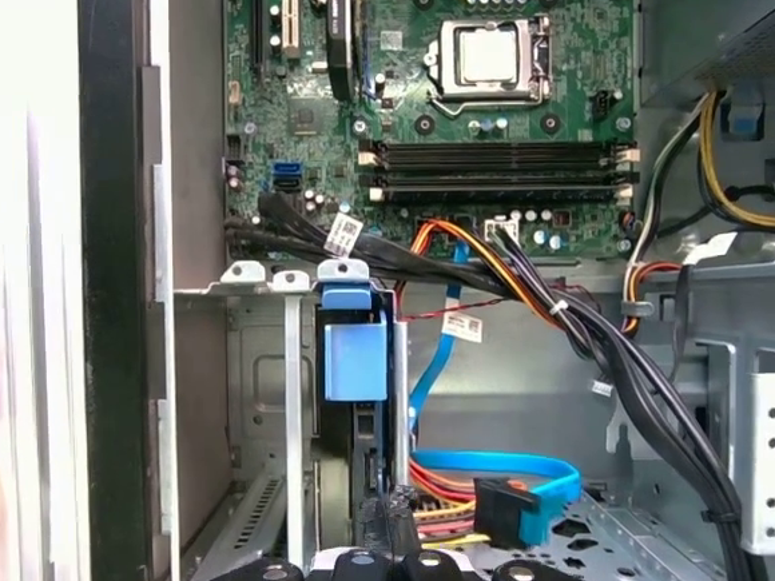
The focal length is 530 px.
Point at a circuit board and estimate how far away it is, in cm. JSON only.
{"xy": [283, 114], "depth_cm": 31.7}
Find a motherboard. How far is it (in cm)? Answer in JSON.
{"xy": [388, 107], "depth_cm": 31.4}
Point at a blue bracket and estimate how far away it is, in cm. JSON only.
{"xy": [563, 489], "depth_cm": 15.7}
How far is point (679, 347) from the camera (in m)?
0.246
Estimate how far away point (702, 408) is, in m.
0.319
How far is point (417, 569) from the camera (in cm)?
11.6
